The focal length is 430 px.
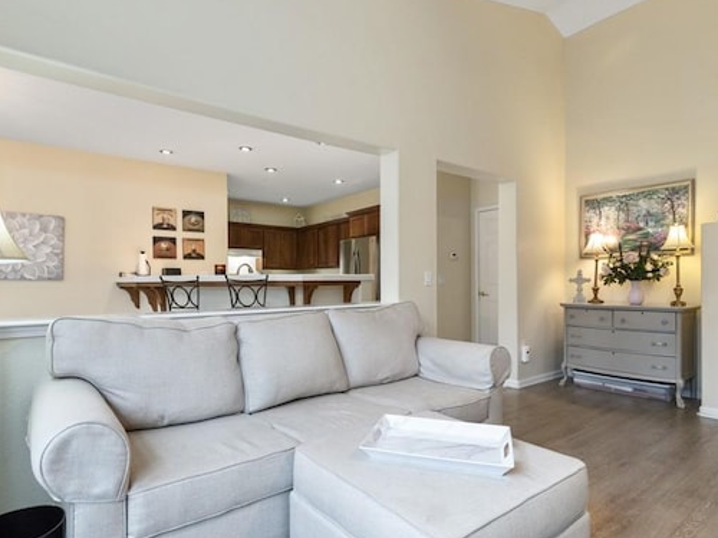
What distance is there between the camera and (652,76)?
419cm

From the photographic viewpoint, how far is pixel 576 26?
4.66m

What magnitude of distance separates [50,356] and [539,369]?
4199mm

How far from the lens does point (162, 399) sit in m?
1.77

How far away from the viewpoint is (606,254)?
4378mm

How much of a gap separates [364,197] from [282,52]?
4691mm

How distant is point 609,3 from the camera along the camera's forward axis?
14.3ft

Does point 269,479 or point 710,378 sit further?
point 710,378

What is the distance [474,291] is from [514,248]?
1.50 metres

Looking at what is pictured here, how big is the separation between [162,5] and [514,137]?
10.5ft

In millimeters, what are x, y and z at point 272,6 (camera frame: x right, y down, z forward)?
(-522, -1572, 2608)

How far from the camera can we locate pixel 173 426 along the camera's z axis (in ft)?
5.85

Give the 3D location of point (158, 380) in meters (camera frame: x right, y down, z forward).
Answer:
(-0.83, 0.47, 1.77)

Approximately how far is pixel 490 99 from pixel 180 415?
3.64 meters

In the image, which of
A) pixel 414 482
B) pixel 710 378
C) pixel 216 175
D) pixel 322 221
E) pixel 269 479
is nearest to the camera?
pixel 414 482

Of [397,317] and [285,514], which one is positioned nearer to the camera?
[285,514]

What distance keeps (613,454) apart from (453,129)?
8.56 feet

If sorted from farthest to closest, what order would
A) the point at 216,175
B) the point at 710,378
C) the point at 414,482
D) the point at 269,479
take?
1. the point at 216,175
2. the point at 710,378
3. the point at 269,479
4. the point at 414,482

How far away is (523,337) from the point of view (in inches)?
169

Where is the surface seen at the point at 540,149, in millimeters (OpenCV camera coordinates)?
(1880, -1232, 4529)

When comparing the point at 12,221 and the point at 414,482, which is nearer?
the point at 414,482

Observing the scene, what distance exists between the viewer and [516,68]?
4.27 metres

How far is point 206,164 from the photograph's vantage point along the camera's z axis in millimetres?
5513
